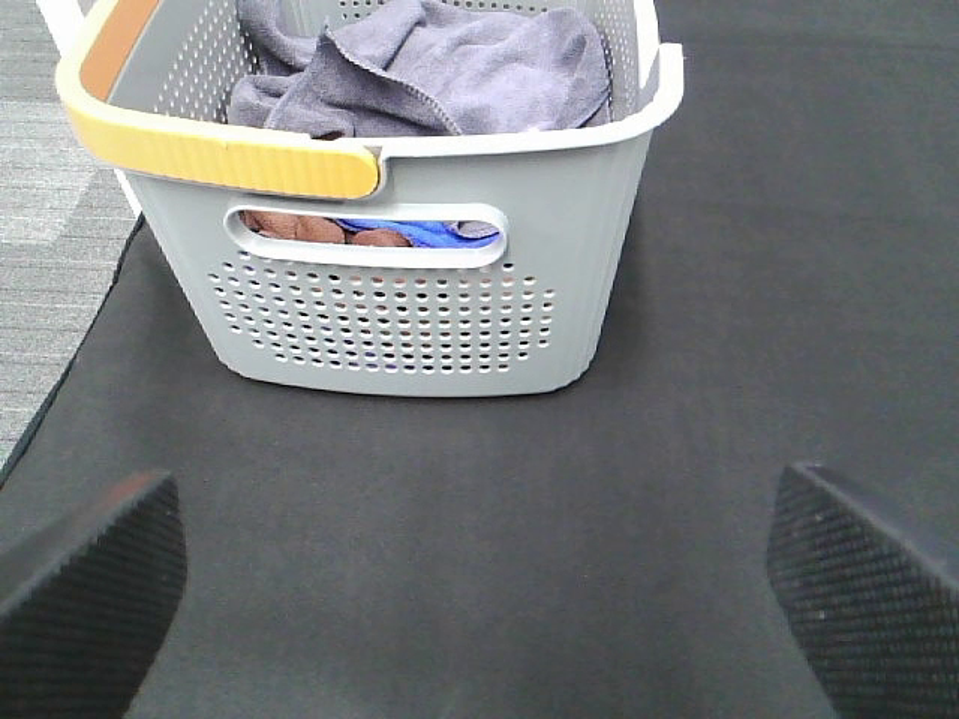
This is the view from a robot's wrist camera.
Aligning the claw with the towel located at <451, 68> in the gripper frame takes 0.4 inches to the left and 2.3 inches up.
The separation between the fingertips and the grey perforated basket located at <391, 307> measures 9.6 inches.
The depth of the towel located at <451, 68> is 20.2 inches.
